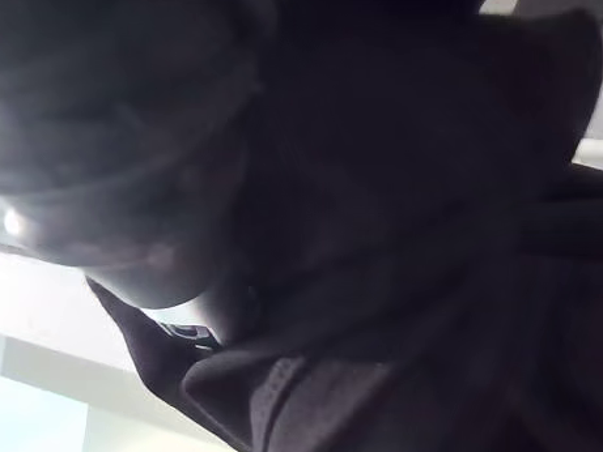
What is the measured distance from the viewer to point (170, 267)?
3.03 inches

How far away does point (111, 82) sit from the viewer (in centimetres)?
5.2

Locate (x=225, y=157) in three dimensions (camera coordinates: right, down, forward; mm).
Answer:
(-14, -12, 70)

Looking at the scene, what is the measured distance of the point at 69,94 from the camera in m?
0.051

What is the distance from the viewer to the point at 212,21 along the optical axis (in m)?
0.055

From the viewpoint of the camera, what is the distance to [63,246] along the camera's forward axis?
68 millimetres

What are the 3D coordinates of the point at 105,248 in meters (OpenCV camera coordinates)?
(-0.037, 0.004, 0.070)

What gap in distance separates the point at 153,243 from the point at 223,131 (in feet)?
0.079

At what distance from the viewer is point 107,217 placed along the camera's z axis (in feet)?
0.211

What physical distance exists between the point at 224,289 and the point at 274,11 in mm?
56

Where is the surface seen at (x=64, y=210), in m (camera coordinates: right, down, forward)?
(-0.039, -0.003, 0.062)

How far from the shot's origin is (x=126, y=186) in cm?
6.1

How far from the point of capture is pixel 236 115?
68mm

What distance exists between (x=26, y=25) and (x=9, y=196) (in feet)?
0.094

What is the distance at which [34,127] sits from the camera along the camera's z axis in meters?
0.052
